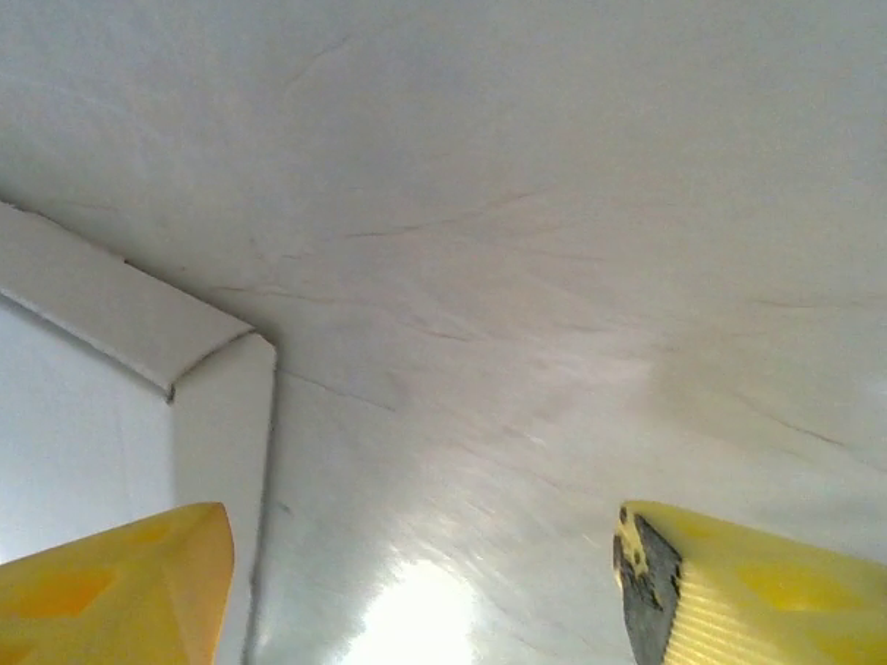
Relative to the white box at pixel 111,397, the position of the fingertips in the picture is lower.
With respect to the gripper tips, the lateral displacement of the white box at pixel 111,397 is 6.7cm to the left.
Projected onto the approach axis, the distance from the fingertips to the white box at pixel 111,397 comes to 3.5cm.
